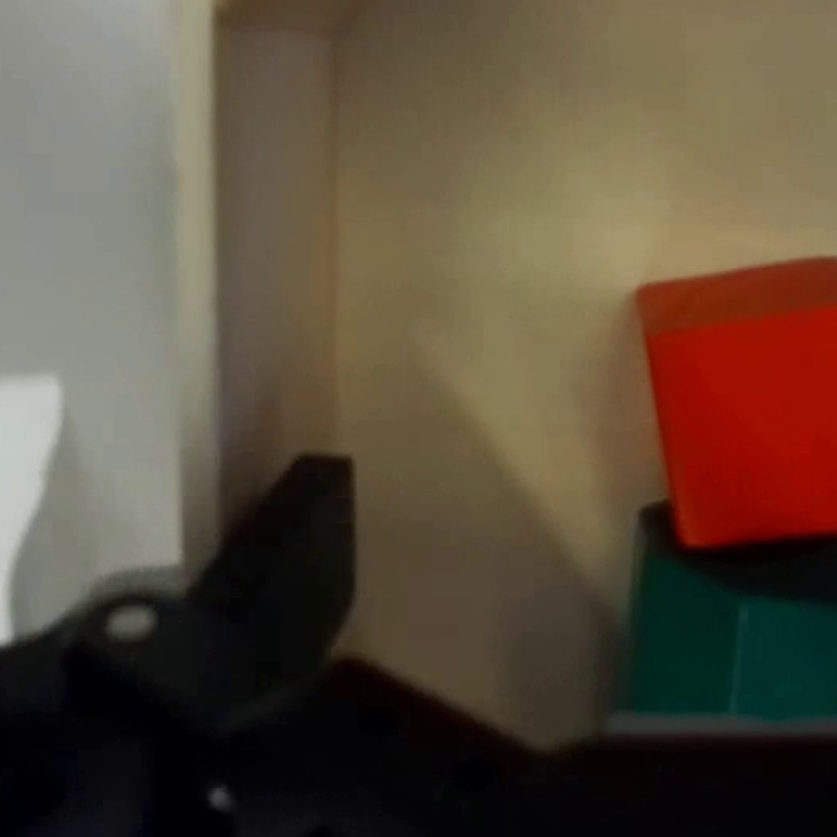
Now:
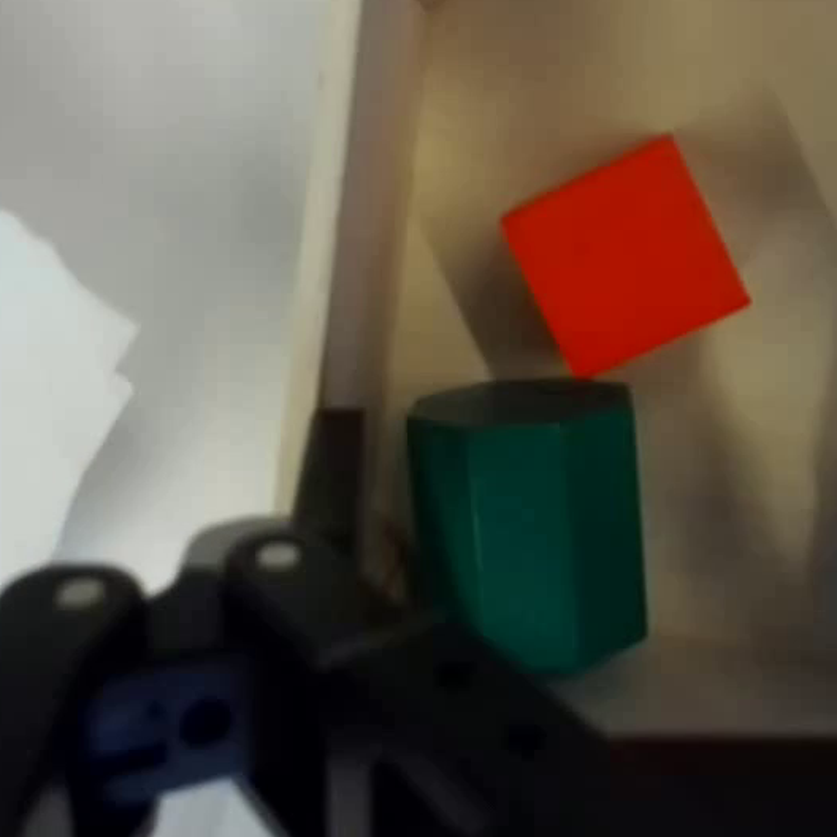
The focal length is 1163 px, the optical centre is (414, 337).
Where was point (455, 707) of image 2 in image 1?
on the gripper
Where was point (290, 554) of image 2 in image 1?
on the gripper
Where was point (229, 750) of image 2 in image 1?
on the gripper
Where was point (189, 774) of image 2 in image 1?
on the gripper
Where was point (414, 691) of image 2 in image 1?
on the gripper
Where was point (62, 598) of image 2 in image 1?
on the gripper
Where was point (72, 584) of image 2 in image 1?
on the gripper
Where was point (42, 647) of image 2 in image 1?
on the gripper
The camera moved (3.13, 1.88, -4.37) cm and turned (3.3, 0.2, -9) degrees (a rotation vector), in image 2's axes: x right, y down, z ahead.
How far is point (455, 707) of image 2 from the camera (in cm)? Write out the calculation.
Match in image 1: it moves with the camera, so can't triangulate
Depth ≈ 9.0 cm
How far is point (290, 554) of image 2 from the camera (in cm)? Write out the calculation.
Match in image 1: it moves with the camera, so can't triangulate
Depth ≈ 11.9 cm
